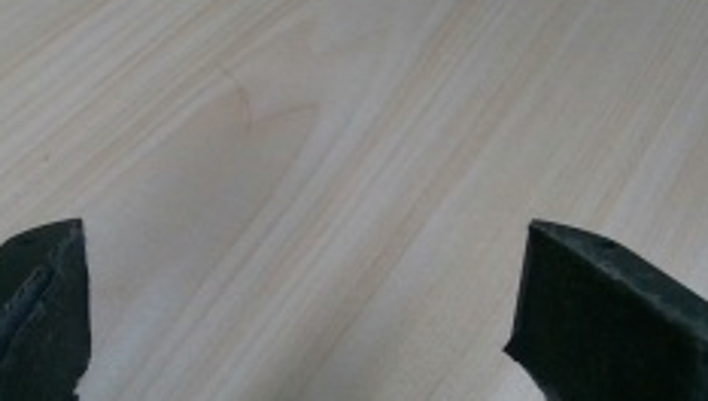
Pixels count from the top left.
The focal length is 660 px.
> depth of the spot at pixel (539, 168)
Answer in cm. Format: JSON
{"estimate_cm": 21.1}
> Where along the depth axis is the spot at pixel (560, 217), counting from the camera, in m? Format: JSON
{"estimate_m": 0.202}
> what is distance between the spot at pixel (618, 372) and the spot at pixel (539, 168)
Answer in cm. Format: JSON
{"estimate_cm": 13.0}
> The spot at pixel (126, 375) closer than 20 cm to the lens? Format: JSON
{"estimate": true}
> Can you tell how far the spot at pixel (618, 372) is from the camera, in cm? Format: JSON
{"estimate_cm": 8.6}
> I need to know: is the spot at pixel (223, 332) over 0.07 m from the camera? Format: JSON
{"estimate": true}
